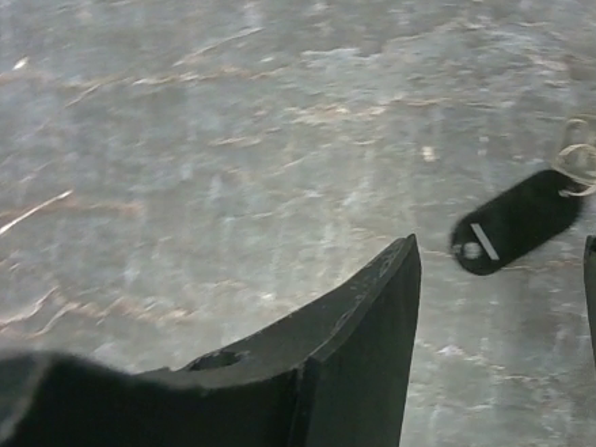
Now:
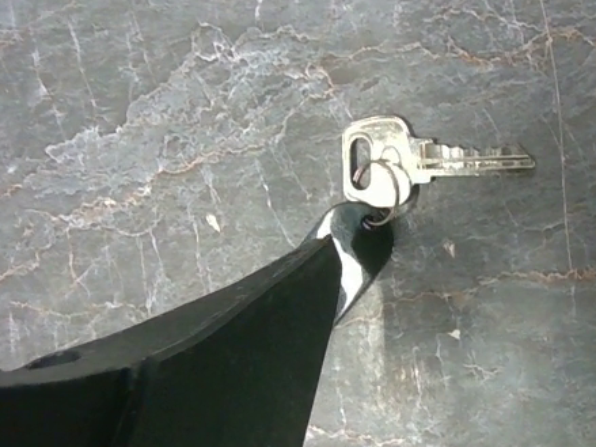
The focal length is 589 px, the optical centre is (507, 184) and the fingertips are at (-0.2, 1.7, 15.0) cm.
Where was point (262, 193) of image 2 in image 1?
[479, 143]
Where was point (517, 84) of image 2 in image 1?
out of view
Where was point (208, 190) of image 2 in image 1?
[433, 126]
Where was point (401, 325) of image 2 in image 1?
[560, 282]
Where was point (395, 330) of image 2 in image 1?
[554, 285]
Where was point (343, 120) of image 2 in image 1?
[566, 107]
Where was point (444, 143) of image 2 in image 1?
out of view
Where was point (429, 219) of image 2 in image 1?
out of view
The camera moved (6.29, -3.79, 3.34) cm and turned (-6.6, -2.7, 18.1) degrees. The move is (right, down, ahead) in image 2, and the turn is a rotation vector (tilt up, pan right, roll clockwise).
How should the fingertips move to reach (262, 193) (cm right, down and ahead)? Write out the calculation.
Same point in image 1: (479, 143)
Lens distortion: small
Without the rotation = (479, 143) rotated by (6.6, 2.7, -18.1) degrees = (484, 82)
Shift in x = 484 - 262 = 222 px
Pixels from centre = 484 - 507 = -23 px
Depth = (focal length * move right - pixels from centre * move ahead) / shift = (589 * 6.29 - (-23) * 3.34) / 222 = (3704.81 - (-76.82)) / 222 = 3781.63 / 222 = 17.0 cm
Right of the camera = (x - centre x) * depth / focal length = (262 - 507) * 17.0 / 589 = -7.1 cm
Down from the camera = (y - centre y) * depth / focal length = (193 - 184) * 17.0 / 589 = 0.3 cm
Offset = (right, down, depth) - fingertips = (-7.1, 0.3, 17.0) - (-0.2, 1.7, 15.0) = (-6.9, -1.4, 2.0) cm
Between the fingers? no
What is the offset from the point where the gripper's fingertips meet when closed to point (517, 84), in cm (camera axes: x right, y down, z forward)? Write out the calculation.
Same point in image 1: out of view, so can't triangulate
Depth by eye ≈ 15.6 cm
Right of the camera = (x - centre x) * depth / focal length = (517 - 507) * 15.6 / 589 = 0.3 cm
Down from the camera = (y - centre y) * depth / focal length = (84 - 184) * 15.6 / 589 = -2.6 cm
Offset = (right, down, depth) - fingertips = (0.3, -2.6, 15.6) - (-0.2, 1.7, 15.0) = (0.5, -4.3, 0.6) cm
Between the fingers? no
